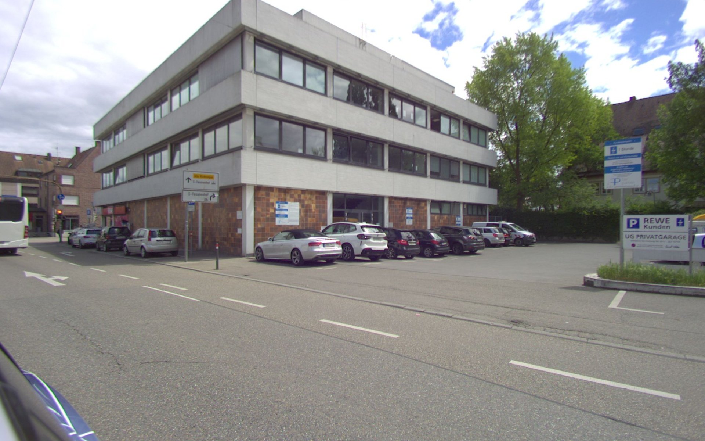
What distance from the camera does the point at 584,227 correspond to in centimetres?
3412

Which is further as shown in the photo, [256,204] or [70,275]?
[256,204]

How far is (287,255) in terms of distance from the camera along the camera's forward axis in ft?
46.5

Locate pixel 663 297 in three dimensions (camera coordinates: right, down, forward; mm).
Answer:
(6379, 1538, 7380)

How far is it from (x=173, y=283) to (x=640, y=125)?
62925 mm

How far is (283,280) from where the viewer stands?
414 inches

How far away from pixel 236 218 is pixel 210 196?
2455 mm

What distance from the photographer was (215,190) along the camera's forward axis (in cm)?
1613

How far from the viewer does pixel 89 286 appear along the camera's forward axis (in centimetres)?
968

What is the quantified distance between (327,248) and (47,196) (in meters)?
63.9

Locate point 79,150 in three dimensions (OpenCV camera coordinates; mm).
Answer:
(-44033, -10941, 60354)

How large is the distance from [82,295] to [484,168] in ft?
113

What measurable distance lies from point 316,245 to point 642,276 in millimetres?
9409

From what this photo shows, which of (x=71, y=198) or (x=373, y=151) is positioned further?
(x=71, y=198)

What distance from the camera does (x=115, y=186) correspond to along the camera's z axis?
119 feet

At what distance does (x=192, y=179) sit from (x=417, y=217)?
1709 centimetres

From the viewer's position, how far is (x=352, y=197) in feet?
80.5

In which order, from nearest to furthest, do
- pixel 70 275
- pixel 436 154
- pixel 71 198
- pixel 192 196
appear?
pixel 70 275
pixel 192 196
pixel 436 154
pixel 71 198

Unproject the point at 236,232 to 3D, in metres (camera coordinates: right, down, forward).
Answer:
(-5.52, 0.64, 18.27)

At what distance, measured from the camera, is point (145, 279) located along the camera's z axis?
36.1 ft

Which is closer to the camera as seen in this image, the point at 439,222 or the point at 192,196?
the point at 192,196

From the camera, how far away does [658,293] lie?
7.91m

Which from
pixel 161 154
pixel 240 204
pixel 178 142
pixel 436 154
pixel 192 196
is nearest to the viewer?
pixel 192 196
